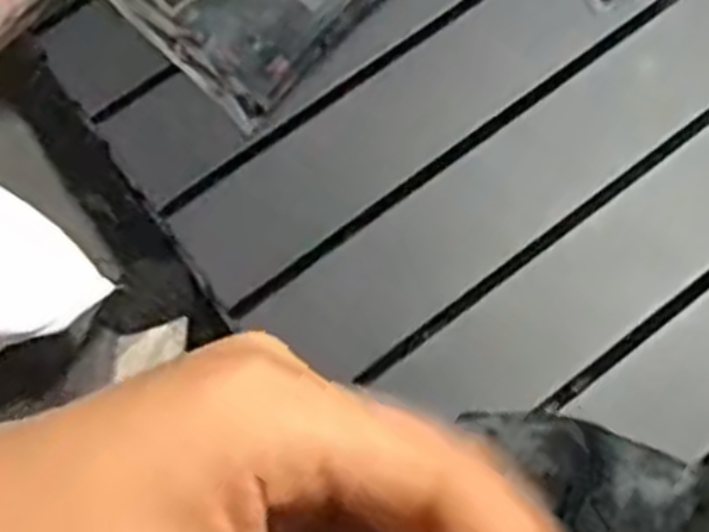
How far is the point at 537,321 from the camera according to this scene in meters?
0.46

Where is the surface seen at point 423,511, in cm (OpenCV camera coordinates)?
(1.3, 4.3, 18.9)

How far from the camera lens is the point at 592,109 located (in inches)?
18.70

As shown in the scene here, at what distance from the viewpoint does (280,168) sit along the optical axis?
48.7 cm

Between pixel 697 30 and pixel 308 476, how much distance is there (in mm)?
365

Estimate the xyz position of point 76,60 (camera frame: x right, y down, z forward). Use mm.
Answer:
(-140, -105, 524)

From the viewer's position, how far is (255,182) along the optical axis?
0.49 m

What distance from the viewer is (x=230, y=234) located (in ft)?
1.59

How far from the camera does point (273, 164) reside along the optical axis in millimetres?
487

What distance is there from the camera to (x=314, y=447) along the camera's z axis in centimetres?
19.1

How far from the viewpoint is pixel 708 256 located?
1.502 feet

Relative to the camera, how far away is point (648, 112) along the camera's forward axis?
47.4cm

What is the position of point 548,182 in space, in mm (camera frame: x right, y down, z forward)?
(90, -39, 469)
